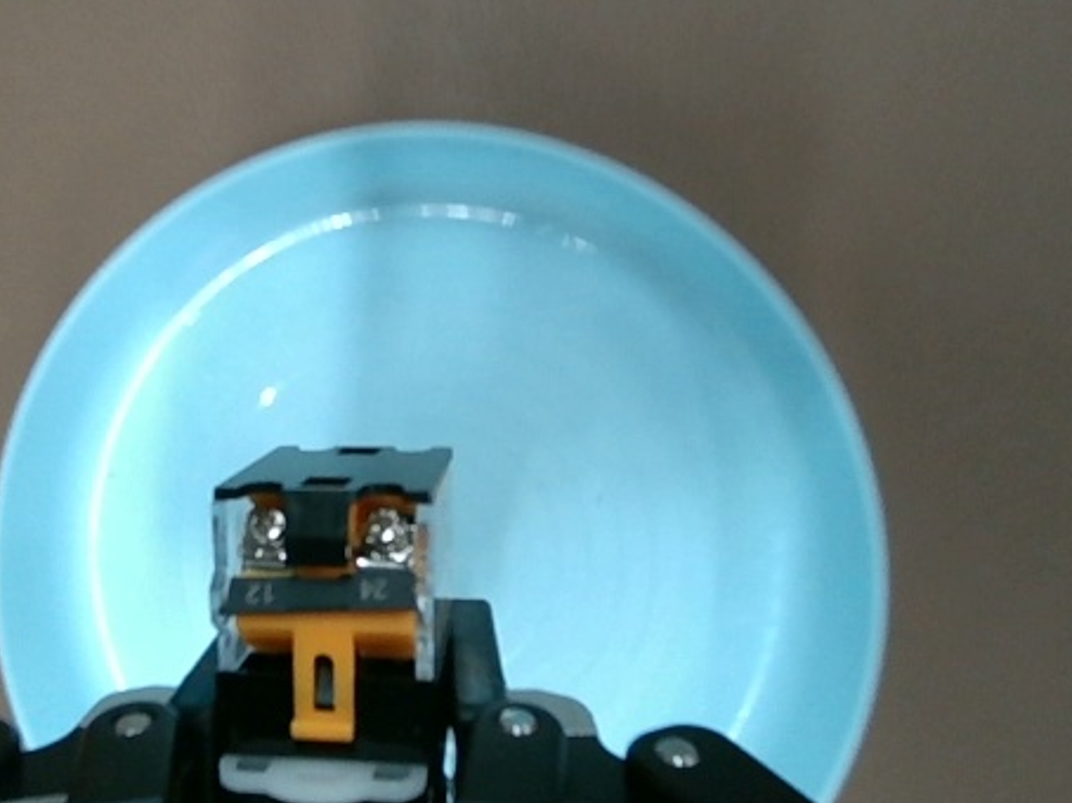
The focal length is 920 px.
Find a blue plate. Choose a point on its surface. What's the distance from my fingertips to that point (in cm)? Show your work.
Where the fingertips would meet: at (358, 682), depth ≈ 16.4 cm
Blue plate: at (485, 291), depth ≈ 20.3 cm
Forward = object depth - fingertip depth = 20.3 - 16.4 = 3.9 cm
Right of the fingertips ≈ 2.6 cm
Down from the fingertips ≈ -7.2 cm
Total distance = √(forward² + right² + down²) = √(3.9² + 2.6² + (-7.2)²) = 8.6 cm
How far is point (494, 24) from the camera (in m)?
0.21
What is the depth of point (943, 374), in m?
0.20
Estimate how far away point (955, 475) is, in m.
0.20
